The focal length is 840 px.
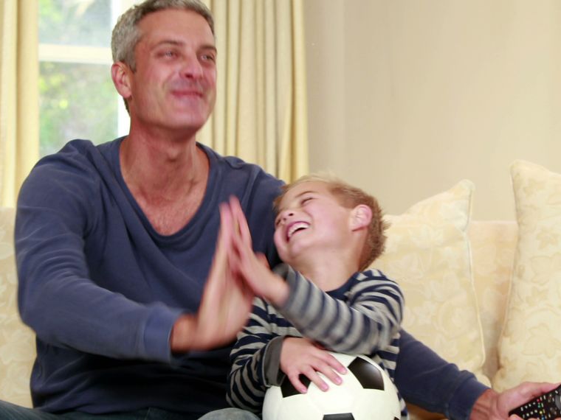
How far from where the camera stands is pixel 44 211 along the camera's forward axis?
55.4 inches

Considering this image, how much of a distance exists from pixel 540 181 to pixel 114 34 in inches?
40.8

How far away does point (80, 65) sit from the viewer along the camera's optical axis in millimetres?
4163

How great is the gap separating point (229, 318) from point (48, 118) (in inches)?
130

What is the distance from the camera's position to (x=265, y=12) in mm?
4222

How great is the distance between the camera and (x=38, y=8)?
3980 mm

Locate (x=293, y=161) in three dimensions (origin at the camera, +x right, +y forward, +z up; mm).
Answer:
(66, 4291, 251)

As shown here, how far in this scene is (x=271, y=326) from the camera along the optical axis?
1517 millimetres

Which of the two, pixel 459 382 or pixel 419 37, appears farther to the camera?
pixel 419 37

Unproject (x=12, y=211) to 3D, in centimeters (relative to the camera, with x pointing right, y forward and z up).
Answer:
(-62, 192, 0)

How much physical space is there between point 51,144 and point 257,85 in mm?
1075

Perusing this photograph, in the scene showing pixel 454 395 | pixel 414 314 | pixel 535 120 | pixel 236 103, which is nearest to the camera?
pixel 454 395

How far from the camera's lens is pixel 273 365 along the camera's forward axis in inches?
51.6

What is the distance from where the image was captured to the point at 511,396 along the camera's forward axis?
1.47 metres

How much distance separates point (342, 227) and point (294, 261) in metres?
0.11

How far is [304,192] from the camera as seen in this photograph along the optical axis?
1.60 meters

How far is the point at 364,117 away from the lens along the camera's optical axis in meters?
4.20

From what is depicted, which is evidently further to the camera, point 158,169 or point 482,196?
point 482,196

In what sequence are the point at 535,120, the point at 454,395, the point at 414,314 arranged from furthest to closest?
the point at 535,120, the point at 414,314, the point at 454,395

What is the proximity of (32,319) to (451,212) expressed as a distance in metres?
1.09

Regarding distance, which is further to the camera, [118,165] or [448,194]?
[448,194]

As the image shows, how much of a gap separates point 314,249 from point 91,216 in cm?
41

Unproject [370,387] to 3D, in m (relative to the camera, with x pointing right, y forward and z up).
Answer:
(0.13, 1.26, -0.27)
